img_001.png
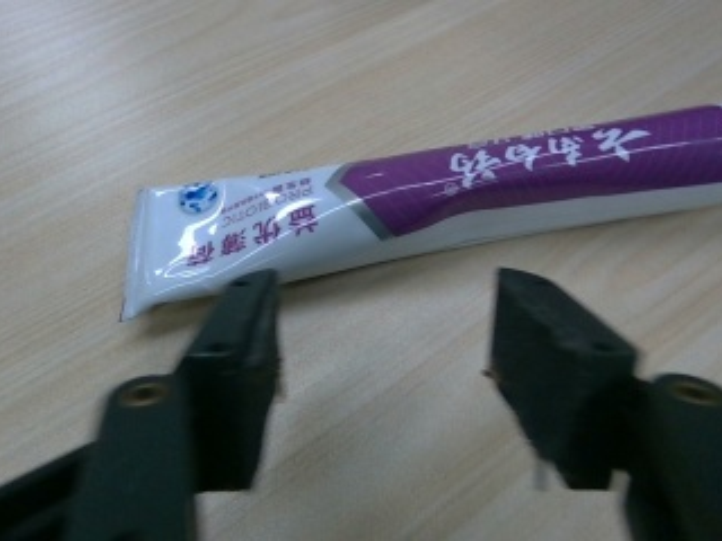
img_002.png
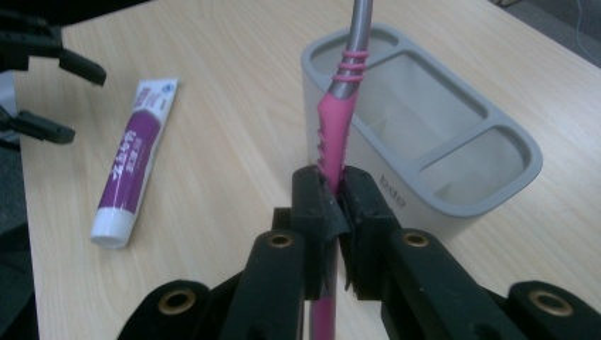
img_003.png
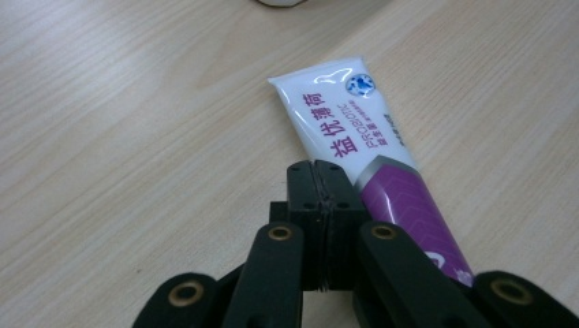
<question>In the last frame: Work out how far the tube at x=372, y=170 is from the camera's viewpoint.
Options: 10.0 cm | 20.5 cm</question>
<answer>10.0 cm</answer>
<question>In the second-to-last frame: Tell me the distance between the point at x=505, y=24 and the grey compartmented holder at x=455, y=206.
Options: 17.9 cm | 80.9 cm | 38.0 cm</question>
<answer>38.0 cm</answer>
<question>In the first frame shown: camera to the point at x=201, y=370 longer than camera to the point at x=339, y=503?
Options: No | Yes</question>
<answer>No</answer>
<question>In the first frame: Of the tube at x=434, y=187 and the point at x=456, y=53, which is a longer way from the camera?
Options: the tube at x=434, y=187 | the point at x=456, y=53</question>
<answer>the point at x=456, y=53</answer>
